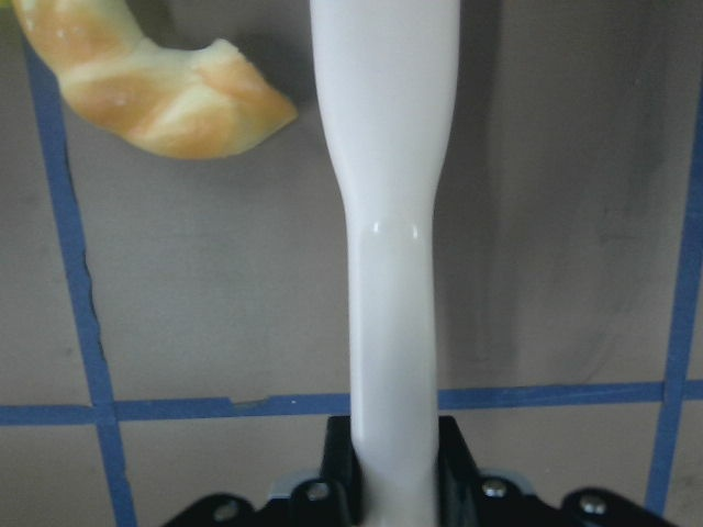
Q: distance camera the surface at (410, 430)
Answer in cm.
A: about 12 cm
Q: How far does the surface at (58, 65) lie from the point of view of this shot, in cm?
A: about 16 cm
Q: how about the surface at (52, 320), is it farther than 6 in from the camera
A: yes
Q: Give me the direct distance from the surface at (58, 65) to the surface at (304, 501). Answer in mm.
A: about 149 mm
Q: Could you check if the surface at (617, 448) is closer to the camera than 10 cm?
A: no
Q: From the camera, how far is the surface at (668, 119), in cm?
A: about 19 cm
